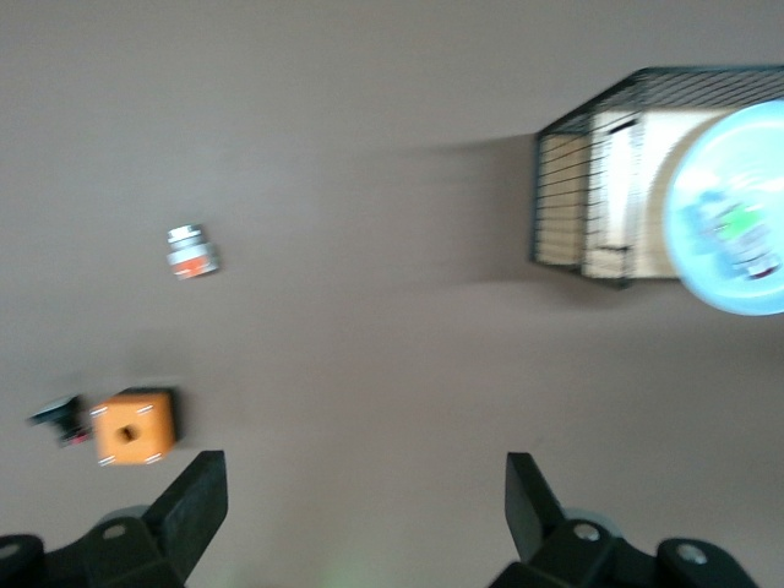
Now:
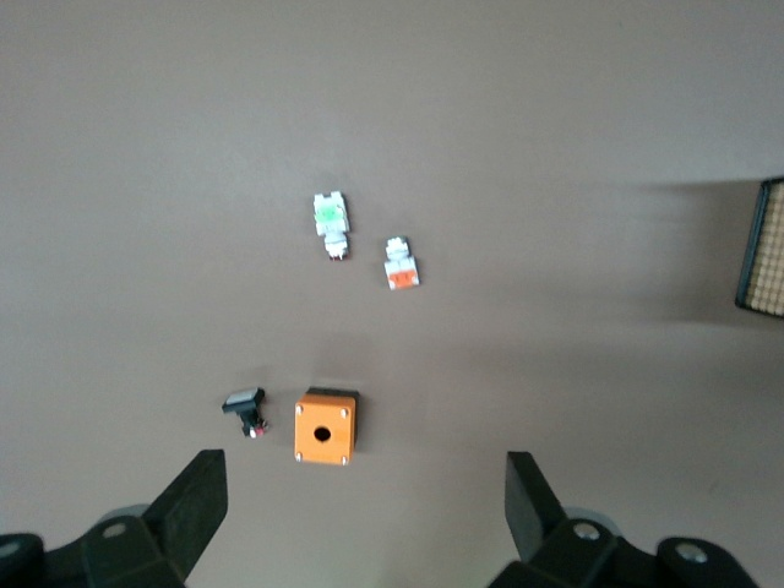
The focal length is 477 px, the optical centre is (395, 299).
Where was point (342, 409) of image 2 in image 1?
[145, 406]
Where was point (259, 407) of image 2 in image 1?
[74, 415]
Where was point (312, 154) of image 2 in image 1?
[88, 149]
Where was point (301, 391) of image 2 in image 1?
[115, 393]
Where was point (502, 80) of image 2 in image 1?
[267, 56]
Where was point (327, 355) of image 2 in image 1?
[138, 354]
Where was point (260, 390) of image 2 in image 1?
[74, 397]
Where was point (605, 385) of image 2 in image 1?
[417, 353]
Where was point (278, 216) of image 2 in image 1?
[64, 216]
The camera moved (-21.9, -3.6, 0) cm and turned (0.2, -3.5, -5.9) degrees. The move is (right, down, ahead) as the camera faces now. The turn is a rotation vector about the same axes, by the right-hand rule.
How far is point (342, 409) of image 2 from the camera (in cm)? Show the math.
In image 1: (145, 406)
Lens distortion: small
Without the rotation = (145, 406) rotated by (-0.2, 3.5, 5.9) degrees = (171, 380)
Shift in x = 171 − 342 = -171 px
Pixels from centre = 171 − 395 = -224 px
Depth = (focal length × move right − pixels from centre × move ahead) ÷ shift = (477 × (-21.9) − (-224) × 0) ÷ (-171) = (-10446.3 − 0) ÷ (-171) = -10446.3 ÷ (-171) = 61.1 cm
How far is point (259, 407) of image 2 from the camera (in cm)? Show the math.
In image 1: (74, 415)
Lens distortion: small
Without the rotation = (74, 415) rotated by (-0.2, 3.5, 5.9) degrees = (105, 381)
Shift in x = 105 − 259 = -154 px
Pixels from centre = 105 − 395 = -290 px
Depth = (focal length × move right − pixels from centre × move ahead) ÷ shift = (477 × (-21.9) − (-290) × 0) ÷ (-154) = (-10446.3 − 0) ÷ (-154) = -10446.3 ÷ (-154) = 67.8 cm
